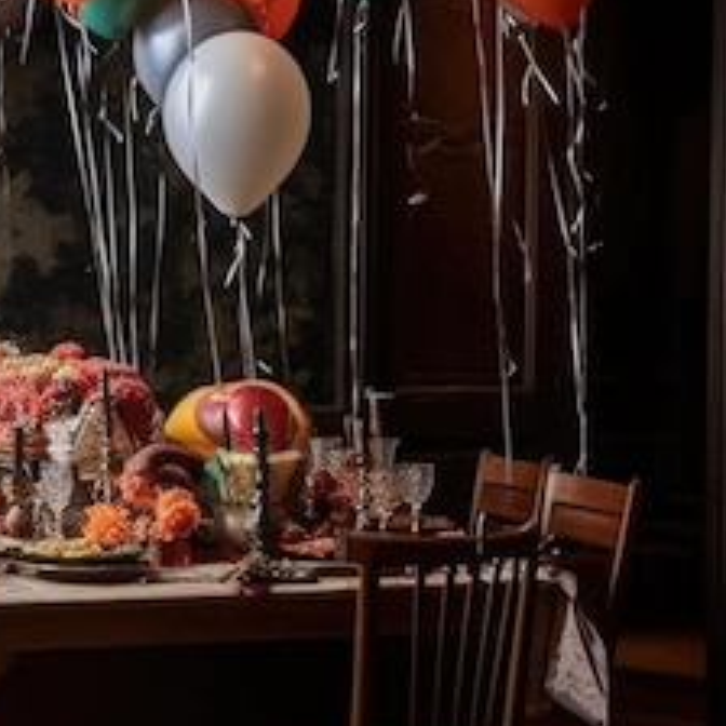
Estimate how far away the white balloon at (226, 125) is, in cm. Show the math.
Edges: (238, 30), (238, 221)
Physical size: about 34.8 cm
Size in the image = 221 - 30 = 191 px
Focal length: about 1870 px
Distance from the camera = focal length * physical size / size in the image = 1870 * 34.8 / 191 = 340.7 cm
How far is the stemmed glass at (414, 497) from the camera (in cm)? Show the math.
Edges: (416, 461), (416, 533)
Physical size: about 13.7 cm
Size in the image = 533 - 461 = 72 px
Distance from the camera = focal length * physical size / size in the image = 1870 * 13.7 / 72 = 355.8 cm
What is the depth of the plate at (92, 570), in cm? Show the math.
Edges: (19, 571), (150, 567)
Physical size: about 22.7 cm
Size in the image = sqrt((150 - 19)^2 + (571 - 567)^2) = 131 px
Distance from the camera = focal length * physical size / size in the image = 1870 * 22.7 / 131 = 324.0 cm
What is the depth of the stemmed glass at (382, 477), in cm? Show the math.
Edges: (383, 436), (382, 529)
Physical size: about 18.0 cm
Size in the image = sqrt((383 - 382)^2 + (529 - 436)^2) = 93 px
Distance from the camera = focal length * physical size / size in the image = 1870 * 18.0 / 93 = 361.9 cm
